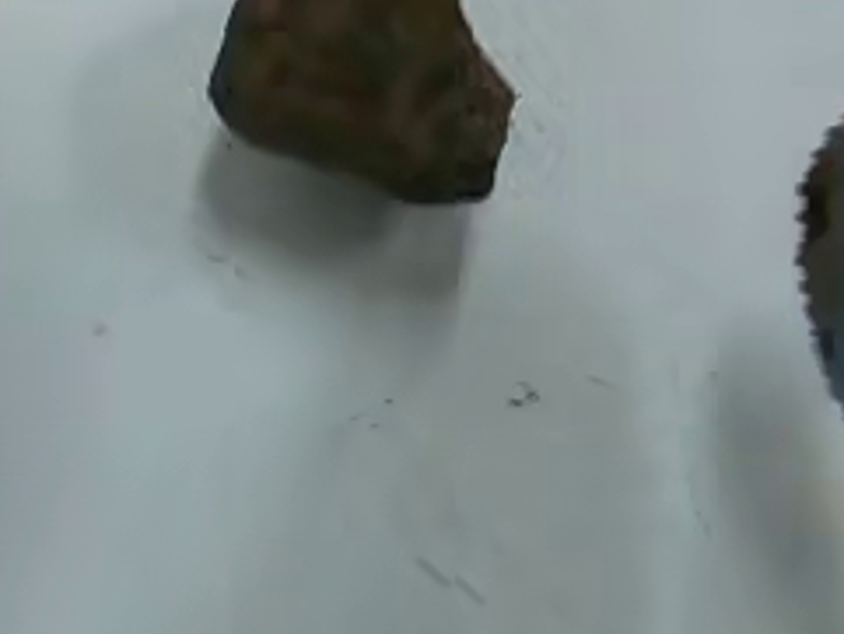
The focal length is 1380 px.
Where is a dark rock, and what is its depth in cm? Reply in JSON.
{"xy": [351, 64], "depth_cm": 11.5}
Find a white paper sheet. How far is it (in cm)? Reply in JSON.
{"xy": [306, 583], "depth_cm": 11.8}
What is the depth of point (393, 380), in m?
0.12
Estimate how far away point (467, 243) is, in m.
0.13
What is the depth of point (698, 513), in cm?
12.4
